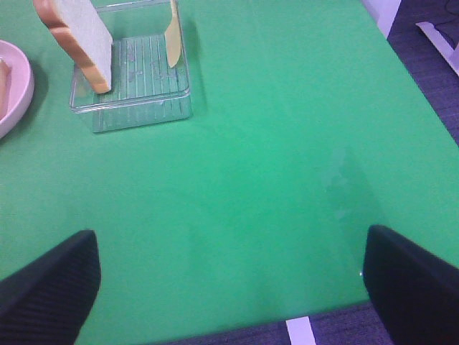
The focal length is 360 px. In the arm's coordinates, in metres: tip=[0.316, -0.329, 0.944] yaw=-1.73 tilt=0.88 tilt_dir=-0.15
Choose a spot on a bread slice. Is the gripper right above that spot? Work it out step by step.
Bread slice: pixel (72, 21)
Spot straight below the gripper: (227, 319)
Error right in the picture: about -0.165 m
Error up in the picture: about 0.292 m
Picture right, in the arm's axes = (cos(yaw), sin(yaw)) = (cos(-1.73), sin(-1.73)) = (-0.159, -0.987)
Picture up, in the arm's axes = (-sin(yaw), cos(yaw)) = (0.987, -0.159)
Move = error right * picture right + error up * picture up = -0.165 * (-0.159, -0.987) + 0.292 * (0.987, -0.159) = (0.314, 0.116) m
Goal = tip + move = (0.316, -0.329) + (0.314, 0.116) = (0.630, -0.213) m
Distance to move = sqrt(0.314^2 + 0.116^2) = 0.335 m
Lined up (within 0.02 m)? 0.335 >= 0.02, so no
